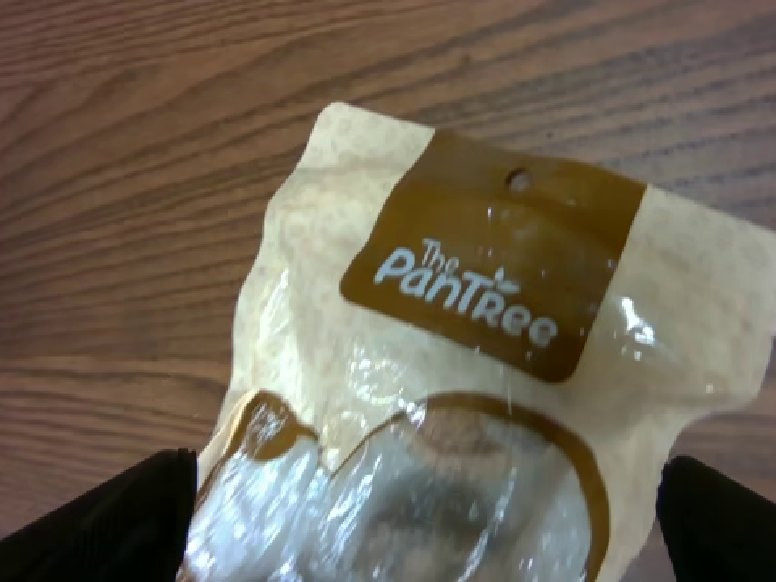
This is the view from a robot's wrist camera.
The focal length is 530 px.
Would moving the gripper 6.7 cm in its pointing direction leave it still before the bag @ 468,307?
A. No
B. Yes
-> A. No
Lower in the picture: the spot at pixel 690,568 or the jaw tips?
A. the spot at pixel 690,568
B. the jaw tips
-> A. the spot at pixel 690,568
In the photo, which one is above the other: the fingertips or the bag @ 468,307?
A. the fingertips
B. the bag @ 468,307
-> B. the bag @ 468,307
